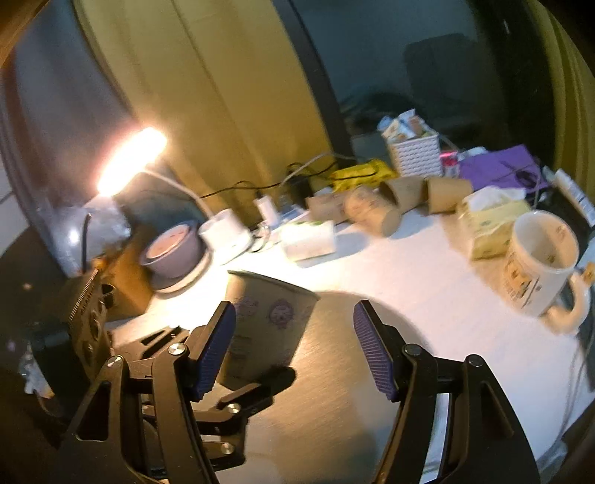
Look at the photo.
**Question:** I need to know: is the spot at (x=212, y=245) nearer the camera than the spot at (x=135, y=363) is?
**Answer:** nope

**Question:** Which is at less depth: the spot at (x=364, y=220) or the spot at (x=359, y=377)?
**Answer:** the spot at (x=359, y=377)

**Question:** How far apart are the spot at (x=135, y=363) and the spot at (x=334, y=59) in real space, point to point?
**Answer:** 64 centimetres

